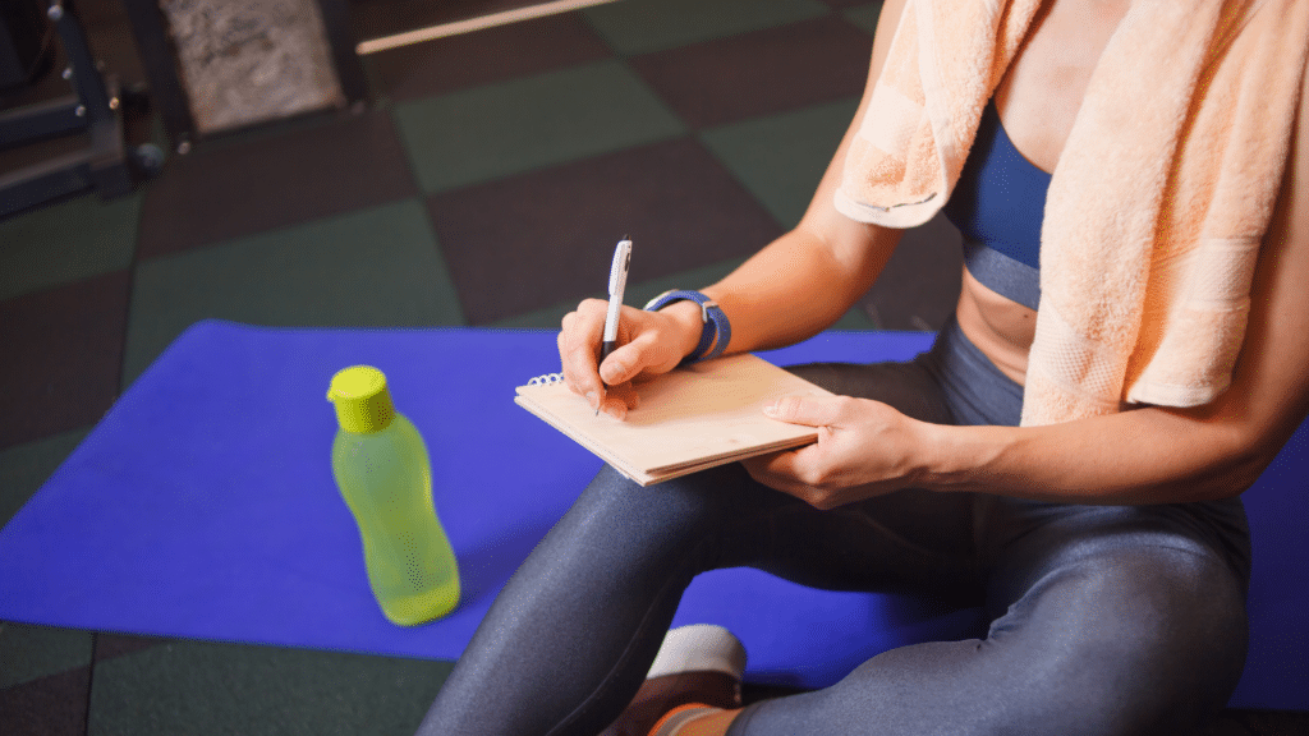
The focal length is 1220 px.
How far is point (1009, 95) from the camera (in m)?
0.792
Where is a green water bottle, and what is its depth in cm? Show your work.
Location: (390, 500)
Endpoints: (350, 368), (427, 620)
Apparent size = sqrt((427 - 350)^2 + (620 - 368)^2) = 264 px
True size ≈ 21.4 cm
Depth = focal length * true size / apparent size = 1220 * 21.4 / 264 = 98.9 cm
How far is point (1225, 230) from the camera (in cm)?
69.9
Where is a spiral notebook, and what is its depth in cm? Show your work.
Location: (679, 417)
Endpoints: (517, 404), (828, 392)
Apparent size = sqrt((828 - 517)^2 + (404 - 392)^2) = 311 px
True size ≈ 19.1 cm
Depth = focal length * true size / apparent size = 1220 * 19.1 / 311 = 74.9 cm
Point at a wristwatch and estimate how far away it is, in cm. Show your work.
Location: (707, 317)
Endpoints: (667, 291), (725, 349)
Apparent size = sqrt((725 - 667)^2 + (349 - 291)^2) = 82 px
True size ≈ 5.5 cm
Depth = focal length * true size / apparent size = 1220 * 5.5 / 82 = 81.8 cm
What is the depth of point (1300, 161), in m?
0.683
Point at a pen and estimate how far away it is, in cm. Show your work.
Location: (615, 297)
Endpoints: (596, 413), (625, 235)
Apparent size = sqrt((625 - 596)^2 + (413 - 235)^2) = 180 px
True size ≈ 11.0 cm
Depth = focal length * true size / apparent size = 1220 * 11.0 / 180 = 74.6 cm
